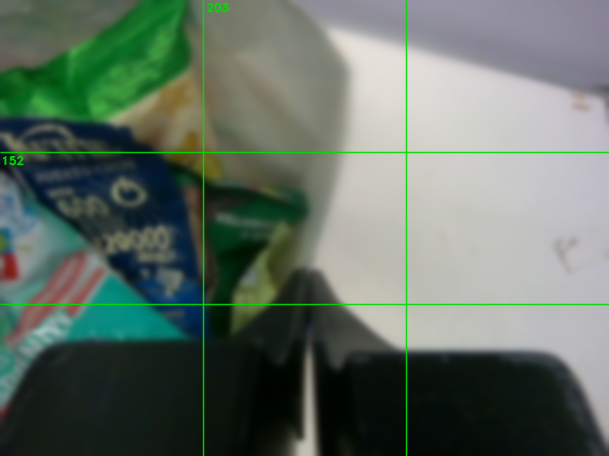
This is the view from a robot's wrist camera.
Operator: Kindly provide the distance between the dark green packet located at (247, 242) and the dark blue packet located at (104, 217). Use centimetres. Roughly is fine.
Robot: 7 centimeters or so.
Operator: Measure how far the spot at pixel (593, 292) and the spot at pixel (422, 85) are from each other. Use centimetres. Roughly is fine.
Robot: Estimated: 35 centimeters.
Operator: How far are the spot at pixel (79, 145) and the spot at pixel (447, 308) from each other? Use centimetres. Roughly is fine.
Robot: It comes to 40 centimeters.
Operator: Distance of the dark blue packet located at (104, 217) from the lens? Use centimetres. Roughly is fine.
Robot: 17 centimeters.
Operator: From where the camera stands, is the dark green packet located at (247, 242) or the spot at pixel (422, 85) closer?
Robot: That would be the dark green packet located at (247, 242).
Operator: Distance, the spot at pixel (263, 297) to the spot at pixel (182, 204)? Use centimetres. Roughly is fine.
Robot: Close to 6 centimeters.
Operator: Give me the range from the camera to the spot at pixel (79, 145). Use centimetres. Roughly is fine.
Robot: Roughly 15 centimeters from the viewpoint.
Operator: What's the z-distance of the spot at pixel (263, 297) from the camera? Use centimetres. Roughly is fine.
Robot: It's about 20 centimeters away.
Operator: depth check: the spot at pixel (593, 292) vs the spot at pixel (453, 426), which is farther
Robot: The spot at pixel (593, 292) is further.
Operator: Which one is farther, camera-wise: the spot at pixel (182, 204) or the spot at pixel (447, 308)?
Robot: That's the spot at pixel (447, 308).
